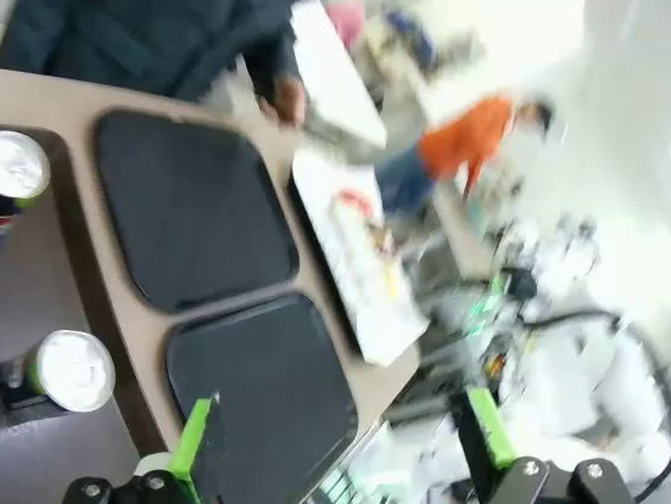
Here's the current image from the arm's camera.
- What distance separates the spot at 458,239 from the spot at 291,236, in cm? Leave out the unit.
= 194.4
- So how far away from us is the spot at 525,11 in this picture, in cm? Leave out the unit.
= 311.3
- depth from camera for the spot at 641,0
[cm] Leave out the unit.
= 252.9
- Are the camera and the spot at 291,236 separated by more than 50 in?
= no
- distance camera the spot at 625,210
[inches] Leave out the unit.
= 129.9
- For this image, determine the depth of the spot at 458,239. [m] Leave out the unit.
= 2.507
